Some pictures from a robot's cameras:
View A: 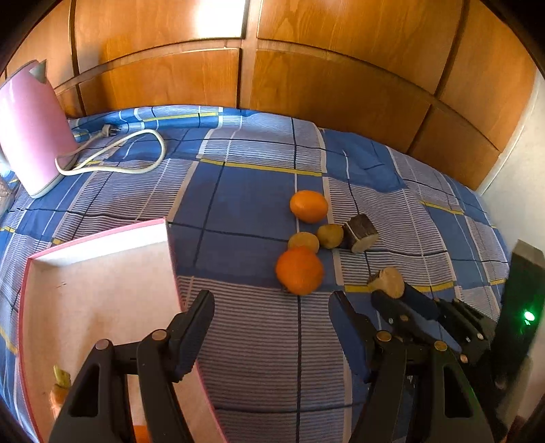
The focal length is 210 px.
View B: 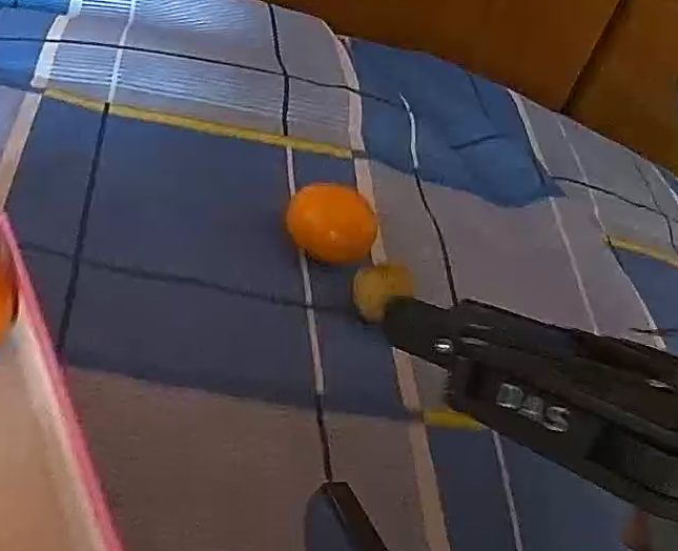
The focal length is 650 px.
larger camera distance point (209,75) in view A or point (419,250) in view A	point (209,75) in view A
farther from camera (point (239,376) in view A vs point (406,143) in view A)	point (406,143) in view A
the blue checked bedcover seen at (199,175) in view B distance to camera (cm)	29.3
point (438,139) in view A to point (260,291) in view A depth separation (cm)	16.3
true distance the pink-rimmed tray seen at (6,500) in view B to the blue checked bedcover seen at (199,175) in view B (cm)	17.8
